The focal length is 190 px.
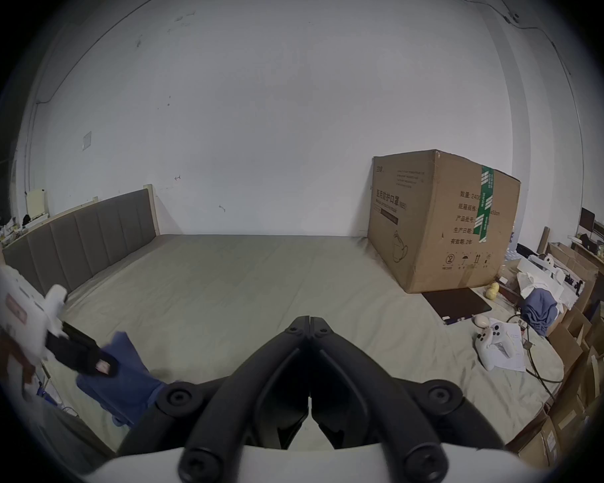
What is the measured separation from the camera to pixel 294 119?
0.925 m

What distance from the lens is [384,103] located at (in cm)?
85.1

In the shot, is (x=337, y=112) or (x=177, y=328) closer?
(x=177, y=328)

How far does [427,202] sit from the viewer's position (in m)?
0.494

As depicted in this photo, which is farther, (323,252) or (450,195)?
(323,252)

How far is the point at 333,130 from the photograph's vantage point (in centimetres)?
94.1

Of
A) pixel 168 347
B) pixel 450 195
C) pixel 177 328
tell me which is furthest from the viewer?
pixel 450 195

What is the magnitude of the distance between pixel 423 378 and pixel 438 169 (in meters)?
0.559

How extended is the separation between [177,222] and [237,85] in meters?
0.998

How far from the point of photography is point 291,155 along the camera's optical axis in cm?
100.6

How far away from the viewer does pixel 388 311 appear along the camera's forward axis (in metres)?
0.515

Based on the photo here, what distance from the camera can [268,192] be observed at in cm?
108.8

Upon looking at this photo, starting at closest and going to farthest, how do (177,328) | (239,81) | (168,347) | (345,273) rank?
(168,347), (177,328), (345,273), (239,81)

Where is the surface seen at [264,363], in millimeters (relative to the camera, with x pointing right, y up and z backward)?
(-16, -50, -67)

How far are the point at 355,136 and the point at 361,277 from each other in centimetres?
78.4

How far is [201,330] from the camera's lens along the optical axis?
16.92 inches

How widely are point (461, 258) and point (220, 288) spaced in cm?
89.1

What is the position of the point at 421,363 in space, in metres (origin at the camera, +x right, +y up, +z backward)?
(0.281, -0.292, -0.327)

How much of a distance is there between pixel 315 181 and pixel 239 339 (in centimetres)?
90.1

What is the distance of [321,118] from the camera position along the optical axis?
0.920m

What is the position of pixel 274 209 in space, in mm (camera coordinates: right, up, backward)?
(-165, 191, -1126)

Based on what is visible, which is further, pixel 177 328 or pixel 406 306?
pixel 406 306

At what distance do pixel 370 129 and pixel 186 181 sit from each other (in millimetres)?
1196
